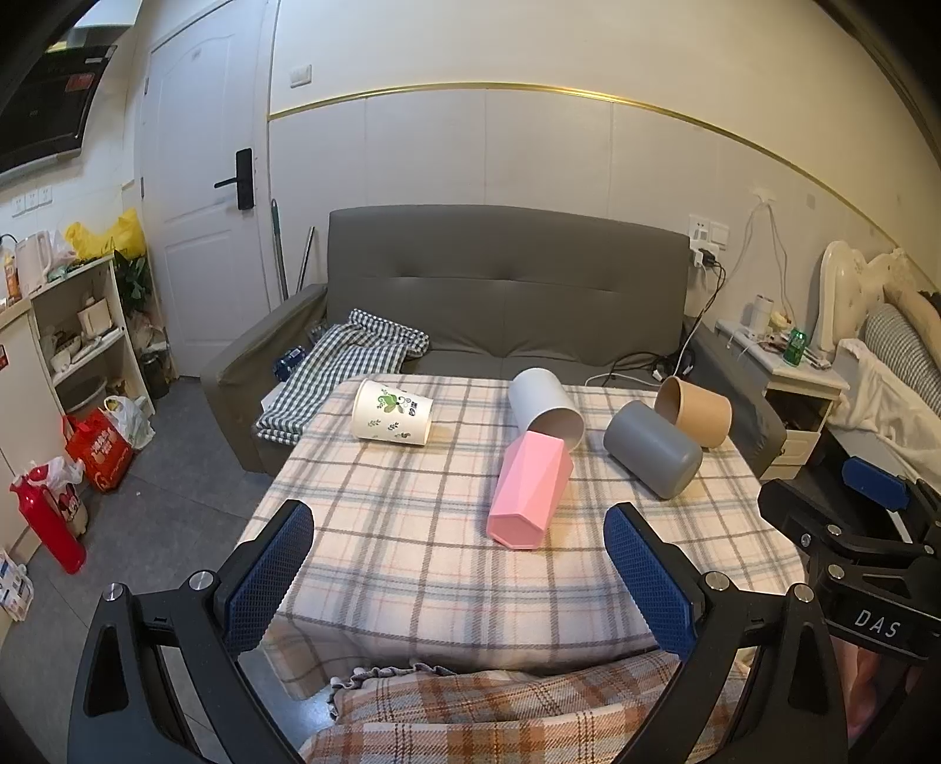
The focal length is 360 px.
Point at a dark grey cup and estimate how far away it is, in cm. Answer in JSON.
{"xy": [661, 455], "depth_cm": 32.2}
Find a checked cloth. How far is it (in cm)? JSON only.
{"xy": [309, 383], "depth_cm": 85.5}
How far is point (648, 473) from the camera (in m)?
0.333
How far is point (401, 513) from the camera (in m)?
0.329
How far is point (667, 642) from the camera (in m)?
0.061
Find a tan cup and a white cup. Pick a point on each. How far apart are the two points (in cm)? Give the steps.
Tan cup: pixel (700, 412), depth ≈ 37.0 cm
White cup: pixel (393, 415), depth ≈ 38.3 cm
Difference across the image ≈ 36.5 cm
Depth difference = 38.3 - 37.0 = 1.3 cm
Distance = √(difference across the image² + depth difference²) = √(36.5² + 1.3²) = 36.5 cm
